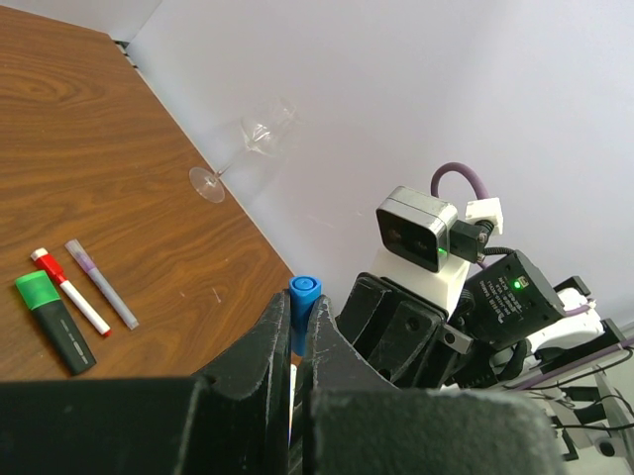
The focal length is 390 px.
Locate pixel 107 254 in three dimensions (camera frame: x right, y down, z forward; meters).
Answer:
(-0.261, 0.017, 0.464)

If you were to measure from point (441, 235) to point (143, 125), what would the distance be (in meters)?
0.627

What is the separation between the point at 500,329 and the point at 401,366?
105 millimetres

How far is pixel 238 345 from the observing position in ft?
0.310

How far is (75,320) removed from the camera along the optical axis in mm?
391

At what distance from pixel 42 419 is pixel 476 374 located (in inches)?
13.62

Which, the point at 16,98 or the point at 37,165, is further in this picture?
the point at 16,98

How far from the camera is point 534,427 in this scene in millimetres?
31

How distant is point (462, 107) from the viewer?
670 millimetres

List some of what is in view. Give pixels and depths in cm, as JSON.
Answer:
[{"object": "red cap", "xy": [48, 263], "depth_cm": 38.8}, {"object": "thin pale pen", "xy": [102, 284], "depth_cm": 42.6}]

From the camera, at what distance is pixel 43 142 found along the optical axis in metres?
0.482

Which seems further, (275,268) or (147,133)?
(275,268)

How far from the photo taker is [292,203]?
81.7 centimetres

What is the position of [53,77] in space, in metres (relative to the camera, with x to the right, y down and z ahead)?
(-0.396, -0.240, 0.561)

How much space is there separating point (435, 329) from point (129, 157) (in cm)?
55.3

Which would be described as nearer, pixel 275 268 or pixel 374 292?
pixel 374 292

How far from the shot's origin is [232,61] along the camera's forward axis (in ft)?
2.512

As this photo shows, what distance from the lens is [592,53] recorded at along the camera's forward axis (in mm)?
594
